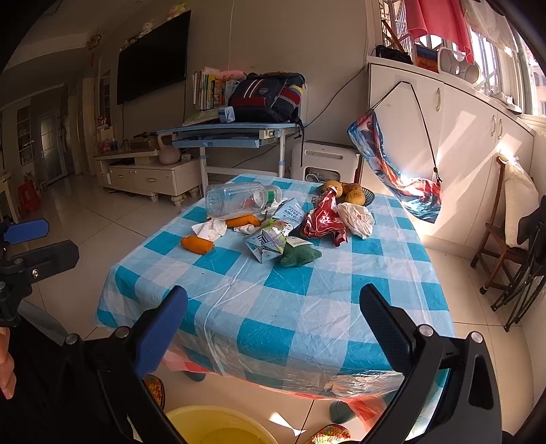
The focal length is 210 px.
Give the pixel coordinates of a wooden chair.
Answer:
(502,239)

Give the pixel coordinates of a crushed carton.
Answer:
(270, 239)

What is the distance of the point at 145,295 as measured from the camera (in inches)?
8.96

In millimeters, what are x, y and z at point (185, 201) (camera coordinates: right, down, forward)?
(-656, -205, 1469)

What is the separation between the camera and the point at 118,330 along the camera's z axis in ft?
0.201

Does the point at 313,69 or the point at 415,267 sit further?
the point at 313,69

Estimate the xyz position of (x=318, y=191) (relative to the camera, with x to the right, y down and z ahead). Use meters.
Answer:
(0.117, -0.097, 0.532)

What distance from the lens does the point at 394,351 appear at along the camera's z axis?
2.53 inches

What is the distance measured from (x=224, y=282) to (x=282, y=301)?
0.256 feet

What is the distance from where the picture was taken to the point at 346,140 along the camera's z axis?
3.725 ft

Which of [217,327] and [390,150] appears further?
[390,150]

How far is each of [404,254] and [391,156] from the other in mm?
770

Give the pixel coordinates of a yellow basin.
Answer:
[215,427]

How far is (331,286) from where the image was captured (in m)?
0.250

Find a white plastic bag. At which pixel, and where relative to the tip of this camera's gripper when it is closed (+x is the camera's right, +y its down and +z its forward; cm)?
[357,219], offset (14.6, -5.4, 21.9)

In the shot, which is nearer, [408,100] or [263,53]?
[408,100]

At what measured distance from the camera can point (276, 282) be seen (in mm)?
258

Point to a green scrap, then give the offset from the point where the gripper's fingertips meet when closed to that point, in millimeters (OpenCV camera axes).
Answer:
(300, 254), offset (35, -3, 141)

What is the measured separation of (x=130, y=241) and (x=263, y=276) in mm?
1131

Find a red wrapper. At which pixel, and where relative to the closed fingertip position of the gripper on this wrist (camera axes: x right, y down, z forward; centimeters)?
(324,220), offset (8.6, -5.0, 21.8)

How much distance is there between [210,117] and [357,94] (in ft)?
2.799

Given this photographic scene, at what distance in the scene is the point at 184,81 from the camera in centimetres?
128.7

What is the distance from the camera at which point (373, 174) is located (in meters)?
0.959
